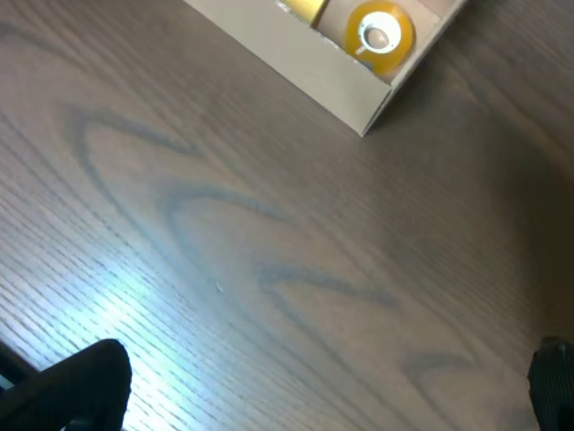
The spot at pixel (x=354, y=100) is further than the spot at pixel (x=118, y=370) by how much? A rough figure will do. 191 mm more distance.
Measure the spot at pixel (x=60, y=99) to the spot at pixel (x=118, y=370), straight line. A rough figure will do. My estimate is 312 mm.
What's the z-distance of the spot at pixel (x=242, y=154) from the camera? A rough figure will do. It's roughly 342 mm from the lens.
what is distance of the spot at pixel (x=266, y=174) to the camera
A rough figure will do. That's 341 mm.
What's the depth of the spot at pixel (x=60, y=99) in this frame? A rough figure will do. I'd say 346 mm.
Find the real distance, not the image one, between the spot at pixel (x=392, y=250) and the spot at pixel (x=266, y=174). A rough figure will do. They're about 119 mm apart.
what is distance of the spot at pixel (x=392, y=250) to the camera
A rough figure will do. It's about 334 mm away.
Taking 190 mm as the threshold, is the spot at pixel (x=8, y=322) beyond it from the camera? Yes
